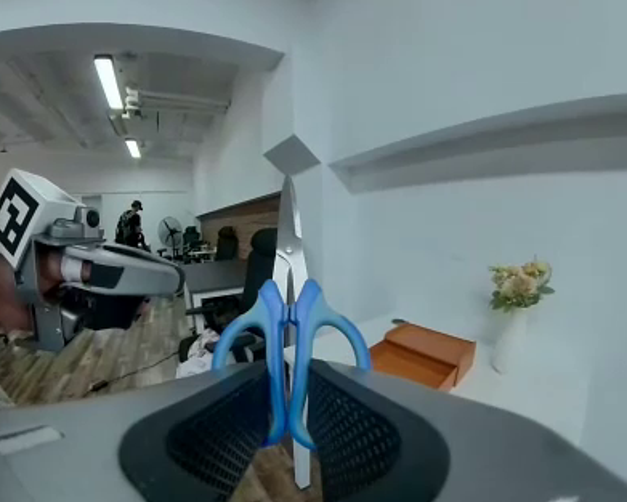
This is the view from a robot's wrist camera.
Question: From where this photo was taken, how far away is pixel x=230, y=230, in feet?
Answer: roughly 11.0 feet

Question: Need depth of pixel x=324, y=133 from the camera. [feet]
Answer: roughly 3.9 feet

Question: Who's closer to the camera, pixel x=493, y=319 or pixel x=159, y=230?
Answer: pixel x=493, y=319

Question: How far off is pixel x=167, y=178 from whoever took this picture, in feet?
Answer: roughly 17.2 feet

